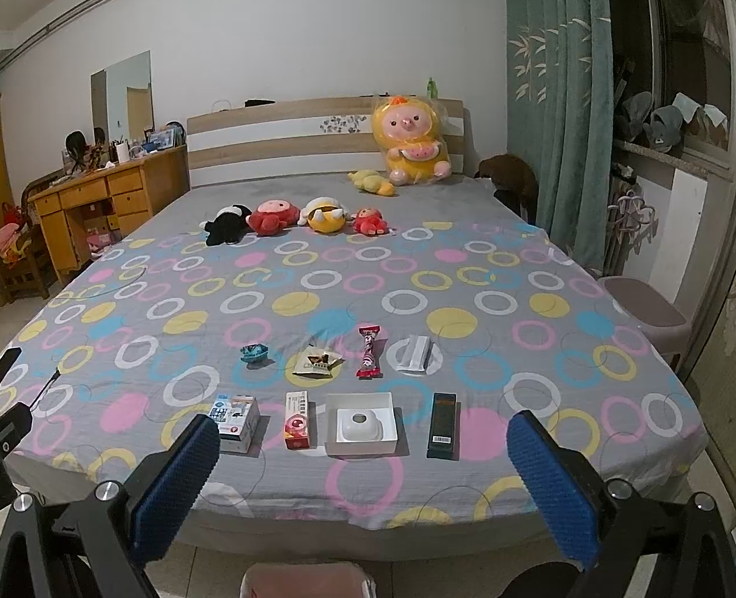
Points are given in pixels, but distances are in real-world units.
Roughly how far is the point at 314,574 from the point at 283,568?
0.06 metres

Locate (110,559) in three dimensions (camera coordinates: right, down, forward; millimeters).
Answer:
(-54, 53, 43)

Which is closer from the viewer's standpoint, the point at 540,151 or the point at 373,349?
the point at 373,349

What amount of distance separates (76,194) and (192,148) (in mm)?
862

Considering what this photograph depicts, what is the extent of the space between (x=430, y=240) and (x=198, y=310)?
2.475ft

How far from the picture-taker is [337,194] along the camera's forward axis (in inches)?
67.05

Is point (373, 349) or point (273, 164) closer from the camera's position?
point (373, 349)

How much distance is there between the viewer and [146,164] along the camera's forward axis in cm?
165.6

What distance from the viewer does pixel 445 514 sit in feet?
1.27

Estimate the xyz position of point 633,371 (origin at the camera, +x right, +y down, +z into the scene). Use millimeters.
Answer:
(539, 139, 558)

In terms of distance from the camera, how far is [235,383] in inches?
22.84

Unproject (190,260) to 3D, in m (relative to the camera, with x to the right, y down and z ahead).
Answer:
(-0.593, -0.134, 1.075)

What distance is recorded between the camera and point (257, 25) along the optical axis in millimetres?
1696

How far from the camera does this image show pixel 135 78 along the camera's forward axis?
5.783 feet

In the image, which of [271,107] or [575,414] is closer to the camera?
[575,414]

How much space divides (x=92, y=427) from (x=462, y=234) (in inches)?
46.77

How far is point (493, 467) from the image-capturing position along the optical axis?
0.42 m

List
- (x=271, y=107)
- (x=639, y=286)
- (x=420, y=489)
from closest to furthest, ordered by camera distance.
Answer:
(x=420, y=489) → (x=639, y=286) → (x=271, y=107)

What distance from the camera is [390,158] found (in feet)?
6.02

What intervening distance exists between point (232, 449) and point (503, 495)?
1.262 ft

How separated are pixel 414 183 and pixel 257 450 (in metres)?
1.66

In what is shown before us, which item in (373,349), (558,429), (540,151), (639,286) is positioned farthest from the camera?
(540,151)

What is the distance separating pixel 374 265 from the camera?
3.263 ft
